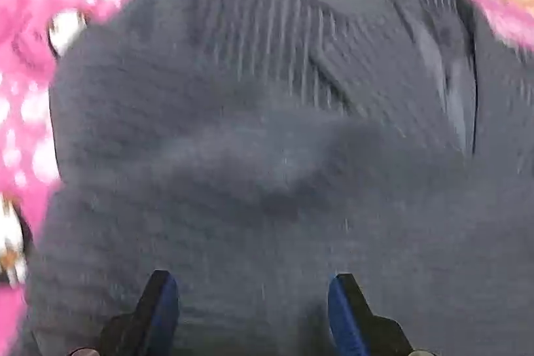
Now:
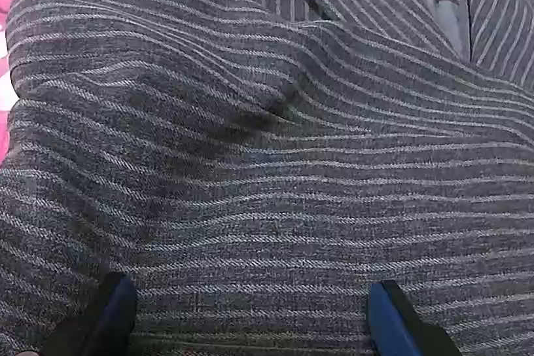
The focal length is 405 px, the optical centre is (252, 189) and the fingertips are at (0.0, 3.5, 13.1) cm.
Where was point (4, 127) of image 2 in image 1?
[46, 198]
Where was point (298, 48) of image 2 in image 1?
[324, 147]
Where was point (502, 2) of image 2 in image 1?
[507, 87]
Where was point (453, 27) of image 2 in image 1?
[460, 114]
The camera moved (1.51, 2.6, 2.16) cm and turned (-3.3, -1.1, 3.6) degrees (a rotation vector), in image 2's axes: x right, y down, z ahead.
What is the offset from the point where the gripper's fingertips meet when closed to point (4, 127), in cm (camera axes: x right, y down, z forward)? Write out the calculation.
Same point in image 1: (46, 198)
Lens distortion: too large to triangulate
Estimated depth: about 14.4 cm
Right of the camera: about -10.3 cm
Down from the camera: about -2.6 cm
From the fingertips = (right, down, depth) - fingertips = (-10.3, -2.6, 14.4) - (0.0, 3.5, 13.1) = (-10.3, -6.1, 1.3) cm
If I closed now, would that point be between the fingertips? no
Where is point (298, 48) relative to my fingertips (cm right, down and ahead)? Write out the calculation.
Same point in image 1: (324, 147)
Lens distortion: too large to triangulate
Estimated depth: about 14.8 cm
Right of the camera: about 1.8 cm
Down from the camera: about -5.4 cm
From the fingertips = (right, down, depth) - fingertips = (1.8, -5.4, 14.8) - (0.0, 3.5, 13.1) = (1.8, -8.9, 1.7) cm
If I closed now, would that point be between the fingertips? no
